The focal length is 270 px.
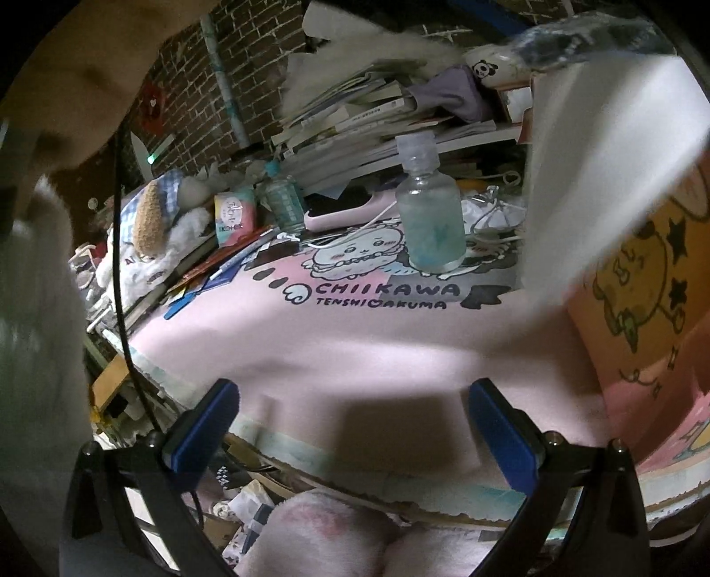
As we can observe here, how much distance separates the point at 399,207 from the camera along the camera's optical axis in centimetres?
18.8

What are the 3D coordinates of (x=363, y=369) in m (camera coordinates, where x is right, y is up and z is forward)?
(0.005, -0.039, 0.153)

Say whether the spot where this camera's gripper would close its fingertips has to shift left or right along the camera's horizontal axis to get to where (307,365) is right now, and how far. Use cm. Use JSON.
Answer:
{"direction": "left", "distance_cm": 3.1}

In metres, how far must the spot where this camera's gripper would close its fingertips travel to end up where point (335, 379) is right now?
0.028

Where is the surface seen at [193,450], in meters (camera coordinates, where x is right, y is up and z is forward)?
(-0.052, -0.048, 0.067)

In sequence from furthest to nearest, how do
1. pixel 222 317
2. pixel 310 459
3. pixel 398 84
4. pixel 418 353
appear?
pixel 398 84, pixel 222 317, pixel 418 353, pixel 310 459

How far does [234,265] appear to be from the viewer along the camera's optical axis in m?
0.355

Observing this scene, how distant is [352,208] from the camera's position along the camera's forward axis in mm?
318

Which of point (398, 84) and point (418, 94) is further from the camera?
point (398, 84)

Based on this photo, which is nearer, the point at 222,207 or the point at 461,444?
the point at 461,444

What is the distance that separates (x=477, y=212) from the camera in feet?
0.839

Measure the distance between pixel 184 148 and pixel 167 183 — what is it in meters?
0.793

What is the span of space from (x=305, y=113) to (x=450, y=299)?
0.371 m

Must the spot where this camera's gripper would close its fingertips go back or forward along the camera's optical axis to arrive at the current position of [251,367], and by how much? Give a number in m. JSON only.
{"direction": "forward", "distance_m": 0.053}

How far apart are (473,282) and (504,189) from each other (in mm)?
175

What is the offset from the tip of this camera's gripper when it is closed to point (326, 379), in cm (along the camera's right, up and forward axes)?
(-1.8, -1.0, 2.6)

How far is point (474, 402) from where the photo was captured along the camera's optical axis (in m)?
0.103

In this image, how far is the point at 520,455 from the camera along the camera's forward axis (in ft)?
0.205

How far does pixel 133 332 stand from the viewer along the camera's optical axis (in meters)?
0.305

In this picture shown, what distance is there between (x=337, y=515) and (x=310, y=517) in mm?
31

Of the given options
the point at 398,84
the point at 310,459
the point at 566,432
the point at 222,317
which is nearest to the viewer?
the point at 566,432

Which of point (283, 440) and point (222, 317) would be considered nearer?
point (283, 440)

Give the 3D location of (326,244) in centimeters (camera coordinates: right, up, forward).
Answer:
(-3.3, 6.6, 31.6)

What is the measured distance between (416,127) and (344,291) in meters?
0.230

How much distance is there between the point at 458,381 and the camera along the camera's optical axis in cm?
12.6

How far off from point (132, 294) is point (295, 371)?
31.3 cm

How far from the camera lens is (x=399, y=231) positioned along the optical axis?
0.947 feet
